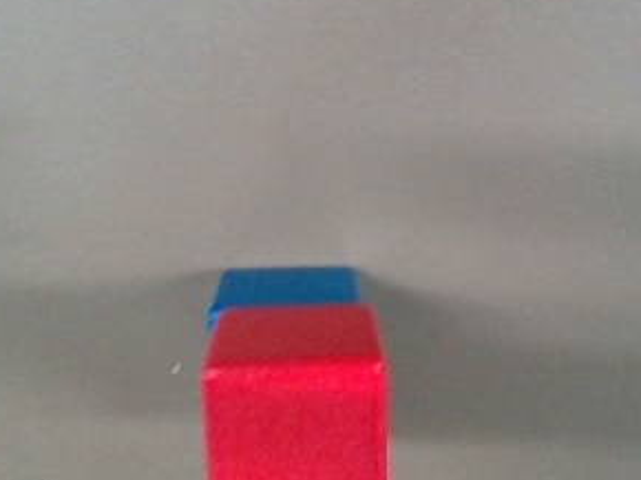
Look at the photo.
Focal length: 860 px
[INFO] pixel 272,465 distance from viewpoint: 24.0 cm
[INFO] distance from camera to the red block at 297,416: 23.7 cm
[INFO] the blue block at 284,288 distance to camera: 29.9 cm
[INFO] depth at pixel 496,412: 33.3 cm
[INFO] depth to pixel 65,264: 32.0 cm
[INFO] pixel 188,299 distance from lens: 32.3 cm
